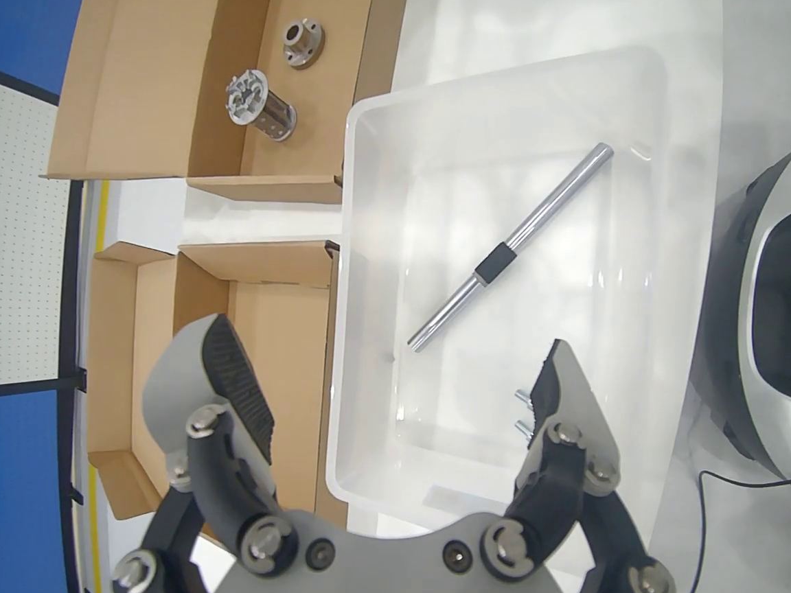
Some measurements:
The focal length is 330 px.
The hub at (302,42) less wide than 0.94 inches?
No
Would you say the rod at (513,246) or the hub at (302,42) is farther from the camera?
hub
